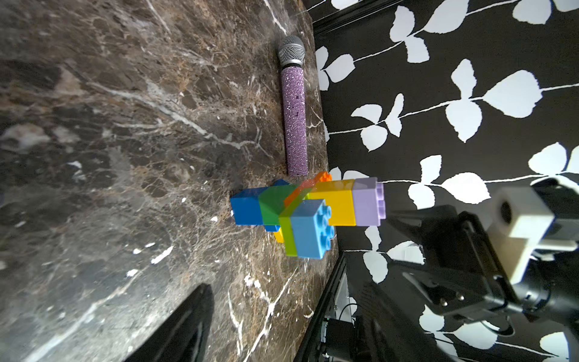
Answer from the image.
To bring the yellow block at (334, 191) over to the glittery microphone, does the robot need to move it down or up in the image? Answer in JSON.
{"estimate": "up"}
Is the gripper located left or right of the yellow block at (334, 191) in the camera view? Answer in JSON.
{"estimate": "left"}
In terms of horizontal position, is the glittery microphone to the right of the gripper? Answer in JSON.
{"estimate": true}
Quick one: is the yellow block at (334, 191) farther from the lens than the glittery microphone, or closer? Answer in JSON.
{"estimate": "closer"}
